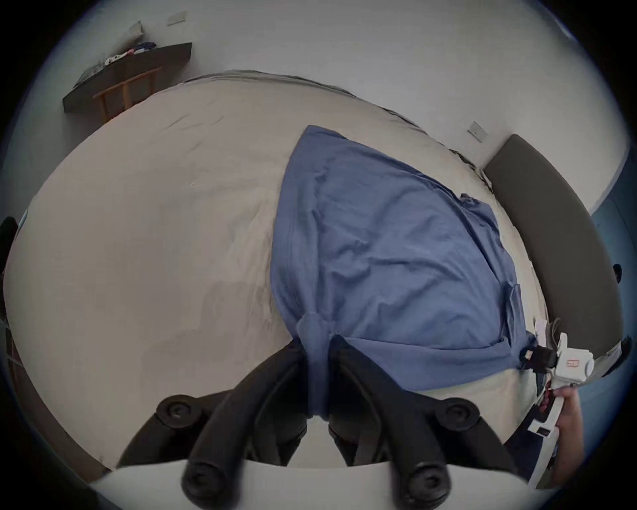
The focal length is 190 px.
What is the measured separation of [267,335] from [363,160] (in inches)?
14.43

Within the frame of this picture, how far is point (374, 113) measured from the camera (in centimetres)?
70.6

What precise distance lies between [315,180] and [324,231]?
0.308 ft

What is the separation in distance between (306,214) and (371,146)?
336 millimetres

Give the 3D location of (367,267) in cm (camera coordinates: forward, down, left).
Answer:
(21.3, 1.3, -5.7)

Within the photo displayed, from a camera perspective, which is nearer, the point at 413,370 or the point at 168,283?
the point at 168,283

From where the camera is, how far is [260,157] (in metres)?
0.268

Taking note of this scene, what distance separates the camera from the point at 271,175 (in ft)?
0.821

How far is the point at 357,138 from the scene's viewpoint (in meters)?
0.422

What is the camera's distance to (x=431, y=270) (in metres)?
0.243

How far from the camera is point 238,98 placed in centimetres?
40.7

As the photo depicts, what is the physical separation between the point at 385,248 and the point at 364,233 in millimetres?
34

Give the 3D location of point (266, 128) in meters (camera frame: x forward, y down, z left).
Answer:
(0.327, -0.266, 0.109)

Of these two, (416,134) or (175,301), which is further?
(416,134)

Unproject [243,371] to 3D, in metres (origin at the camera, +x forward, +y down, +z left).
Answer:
(0.131, 0.097, 0.063)

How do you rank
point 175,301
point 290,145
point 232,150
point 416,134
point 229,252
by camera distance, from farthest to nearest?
point 416,134 → point 290,145 → point 232,150 → point 229,252 → point 175,301

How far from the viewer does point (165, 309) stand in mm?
129

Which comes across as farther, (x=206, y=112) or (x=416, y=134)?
(x=416, y=134)

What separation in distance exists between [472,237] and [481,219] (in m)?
0.149

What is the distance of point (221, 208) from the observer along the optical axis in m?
0.199

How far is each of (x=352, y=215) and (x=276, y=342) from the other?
0.186 meters

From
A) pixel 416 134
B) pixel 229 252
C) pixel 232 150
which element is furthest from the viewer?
pixel 416 134

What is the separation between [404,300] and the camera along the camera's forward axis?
20.8 cm
